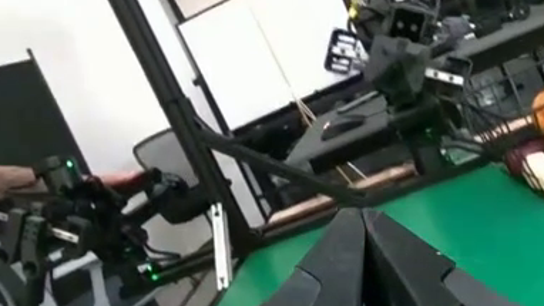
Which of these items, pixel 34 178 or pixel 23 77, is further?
pixel 23 77

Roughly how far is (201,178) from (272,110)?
2336mm

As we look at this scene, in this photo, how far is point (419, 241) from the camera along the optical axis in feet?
0.27

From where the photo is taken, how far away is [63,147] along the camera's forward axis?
247.9cm

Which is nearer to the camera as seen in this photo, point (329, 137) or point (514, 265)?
point (514, 265)

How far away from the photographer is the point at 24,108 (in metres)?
2.38

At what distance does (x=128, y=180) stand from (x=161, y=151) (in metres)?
2.03

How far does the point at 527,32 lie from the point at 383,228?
3.487ft

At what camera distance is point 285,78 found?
3067 millimetres

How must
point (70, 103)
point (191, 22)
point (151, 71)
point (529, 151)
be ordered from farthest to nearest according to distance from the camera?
point (191, 22) → point (70, 103) → point (151, 71) → point (529, 151)

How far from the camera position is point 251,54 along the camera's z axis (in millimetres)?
3068

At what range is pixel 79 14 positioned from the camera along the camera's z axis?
2.91 metres

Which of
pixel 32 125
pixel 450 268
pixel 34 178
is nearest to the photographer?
pixel 450 268

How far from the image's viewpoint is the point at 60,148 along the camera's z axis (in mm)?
2462

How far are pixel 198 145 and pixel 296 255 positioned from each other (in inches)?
9.66

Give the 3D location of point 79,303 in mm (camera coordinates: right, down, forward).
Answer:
(-733, 580, 1862)

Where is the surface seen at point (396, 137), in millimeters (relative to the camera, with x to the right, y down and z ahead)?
(205, -26, 742)

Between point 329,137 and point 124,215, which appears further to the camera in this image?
point 329,137

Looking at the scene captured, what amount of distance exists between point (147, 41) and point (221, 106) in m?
2.41

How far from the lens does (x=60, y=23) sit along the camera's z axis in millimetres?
2806

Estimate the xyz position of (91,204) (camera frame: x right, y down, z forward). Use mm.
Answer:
(-317, 91, 862)

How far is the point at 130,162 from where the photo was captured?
9.659 ft

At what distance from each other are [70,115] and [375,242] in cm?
287.6
